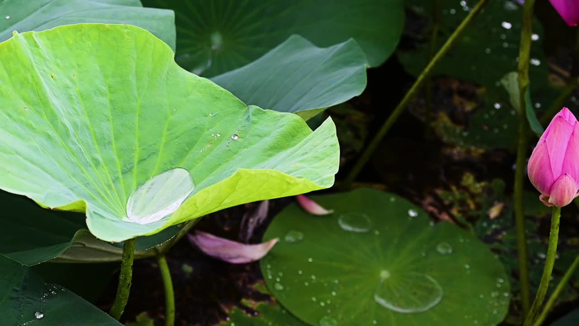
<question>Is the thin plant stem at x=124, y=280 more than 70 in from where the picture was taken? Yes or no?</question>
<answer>no</answer>
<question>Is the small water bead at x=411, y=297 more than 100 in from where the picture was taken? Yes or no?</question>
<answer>no</answer>
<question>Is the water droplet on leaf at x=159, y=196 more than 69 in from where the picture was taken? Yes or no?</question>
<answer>no</answer>
